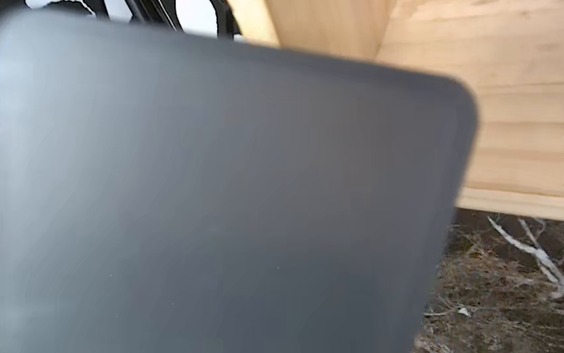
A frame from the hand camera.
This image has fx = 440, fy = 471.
(1) Tell me which of the point at (416, 61) and the point at (191, 180) sits nearer to the lens.
[A] the point at (191, 180)
[B] the point at (416, 61)
Solution: A
(2) Which is the more distant of the point at (520, 94) and the point at (512, 293)?
[A] the point at (520, 94)
[B] the point at (512, 293)
Solution: B
(3) closest to cam between the point at (146, 197) and the point at (520, 135)?
[A] the point at (146, 197)
[B] the point at (520, 135)
Solution: A
(4) I need the actual distance from the point at (520, 135) to the point at (416, 61), not the on-screen one.
[A] 3.8 centimeters
[B] 6.7 centimeters
Solution: B
(5) In this picture, how far from the camera is the point at (554, 63)?
[A] 10.8 centimeters
[B] 5.0 centimeters
[C] 23.4 centimeters
[D] 50.6 centimeters
Solution: C
